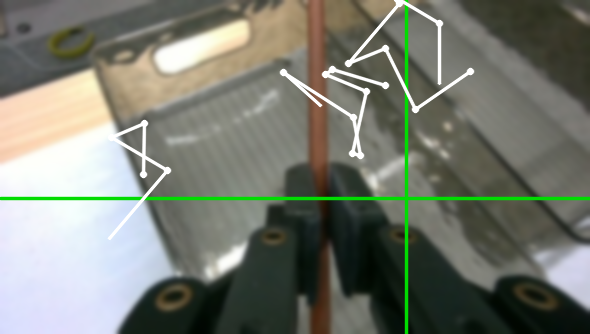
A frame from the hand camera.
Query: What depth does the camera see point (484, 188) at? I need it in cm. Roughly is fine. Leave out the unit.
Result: 19
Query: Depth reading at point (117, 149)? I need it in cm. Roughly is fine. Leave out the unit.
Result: 25
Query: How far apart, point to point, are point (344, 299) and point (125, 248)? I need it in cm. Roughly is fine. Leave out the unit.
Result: 16
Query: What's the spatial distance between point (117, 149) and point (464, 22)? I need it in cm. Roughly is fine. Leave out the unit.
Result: 37
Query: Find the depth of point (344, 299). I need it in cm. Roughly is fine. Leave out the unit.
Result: 20
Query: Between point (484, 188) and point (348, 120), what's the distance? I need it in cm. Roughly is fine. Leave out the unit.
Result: 11
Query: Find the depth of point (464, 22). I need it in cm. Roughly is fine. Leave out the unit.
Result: 32
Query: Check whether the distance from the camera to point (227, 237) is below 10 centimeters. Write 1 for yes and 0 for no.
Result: 0
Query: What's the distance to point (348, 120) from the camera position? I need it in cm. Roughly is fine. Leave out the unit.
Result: 25
